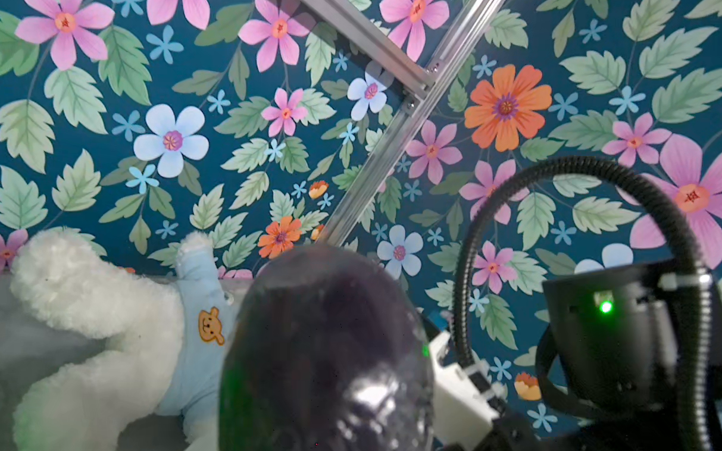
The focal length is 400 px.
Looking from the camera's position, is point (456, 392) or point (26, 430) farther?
point (26, 430)

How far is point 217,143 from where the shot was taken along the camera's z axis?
0.492m

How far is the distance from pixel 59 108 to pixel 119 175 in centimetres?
8.9

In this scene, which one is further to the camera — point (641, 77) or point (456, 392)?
point (641, 77)

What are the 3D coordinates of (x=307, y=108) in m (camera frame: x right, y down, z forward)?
(-0.077, -0.149, 0.548)

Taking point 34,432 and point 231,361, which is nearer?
point 231,361

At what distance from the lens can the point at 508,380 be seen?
588 mm

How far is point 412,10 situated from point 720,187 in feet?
1.339

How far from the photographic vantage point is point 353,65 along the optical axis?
21.82 inches

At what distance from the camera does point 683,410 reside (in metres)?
0.170

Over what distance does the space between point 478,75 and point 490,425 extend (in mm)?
553

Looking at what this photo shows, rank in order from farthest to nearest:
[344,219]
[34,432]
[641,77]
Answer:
[344,219] → [641,77] → [34,432]

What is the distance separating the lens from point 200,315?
381 millimetres

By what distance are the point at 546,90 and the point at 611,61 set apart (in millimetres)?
76

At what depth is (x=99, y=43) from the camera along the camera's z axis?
1.168 feet

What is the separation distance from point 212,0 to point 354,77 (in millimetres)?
220

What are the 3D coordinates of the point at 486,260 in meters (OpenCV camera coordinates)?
(0.185, 0.051, 0.617)

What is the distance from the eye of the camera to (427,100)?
0.656 meters

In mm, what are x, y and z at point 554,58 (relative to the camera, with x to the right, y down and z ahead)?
(259, -212, 577)

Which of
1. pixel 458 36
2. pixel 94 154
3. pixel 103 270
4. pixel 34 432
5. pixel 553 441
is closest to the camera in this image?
pixel 553 441

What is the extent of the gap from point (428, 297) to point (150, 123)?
0.466 m

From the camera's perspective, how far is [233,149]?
0.511 metres

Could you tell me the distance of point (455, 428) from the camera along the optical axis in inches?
7.75
